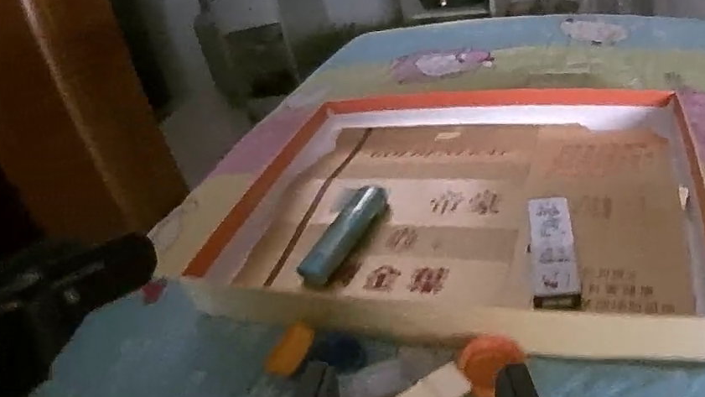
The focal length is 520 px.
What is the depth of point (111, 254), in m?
0.139
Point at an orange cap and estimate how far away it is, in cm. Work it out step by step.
Position in the image: (483, 355)
Endpoints: (471, 384), (507, 337)
Apparent span = sqrt((507 - 471)**2 + (384 - 337)**2) = 59 px
Physical span ~ 2.7 cm
Distance = focal length * physical span / apparent span = 520 * 2.7 / 59 = 23.8 cm
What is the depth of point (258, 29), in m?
1.932
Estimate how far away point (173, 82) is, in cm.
270.7
